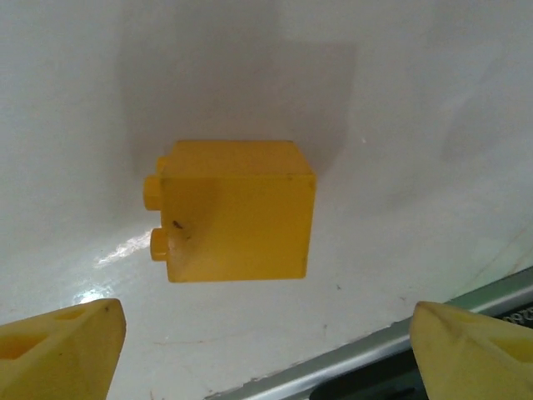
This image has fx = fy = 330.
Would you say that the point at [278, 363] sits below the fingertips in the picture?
yes

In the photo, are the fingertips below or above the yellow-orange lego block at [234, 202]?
below

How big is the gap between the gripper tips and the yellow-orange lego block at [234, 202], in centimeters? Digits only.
3.7

